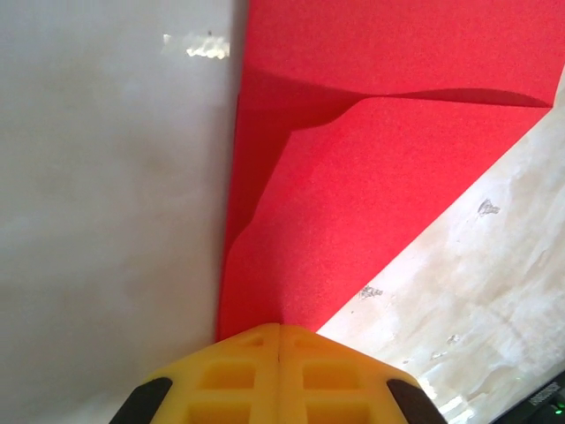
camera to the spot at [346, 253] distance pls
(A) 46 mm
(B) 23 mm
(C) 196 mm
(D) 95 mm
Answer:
(D) 95 mm
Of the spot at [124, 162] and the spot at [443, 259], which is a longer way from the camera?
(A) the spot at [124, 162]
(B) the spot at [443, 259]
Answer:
(B) the spot at [443, 259]
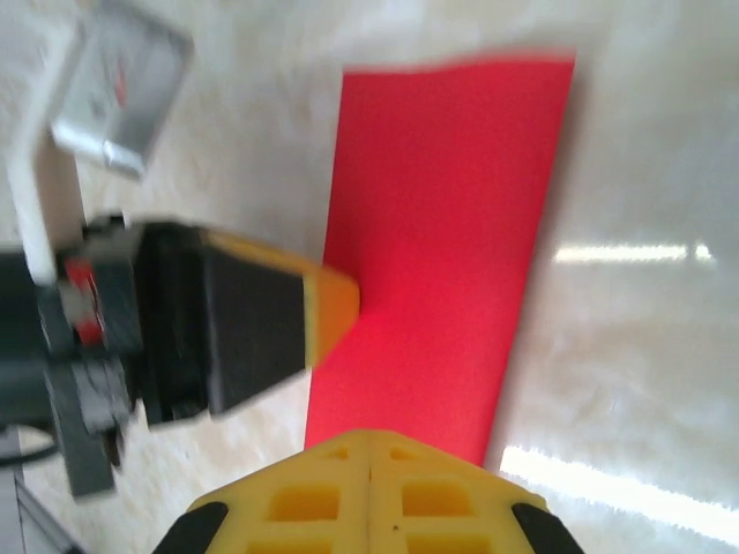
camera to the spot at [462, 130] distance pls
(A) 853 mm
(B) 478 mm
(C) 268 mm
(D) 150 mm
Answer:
(D) 150 mm
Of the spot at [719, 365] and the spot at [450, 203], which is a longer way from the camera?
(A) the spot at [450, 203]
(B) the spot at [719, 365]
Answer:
(A) the spot at [450, 203]
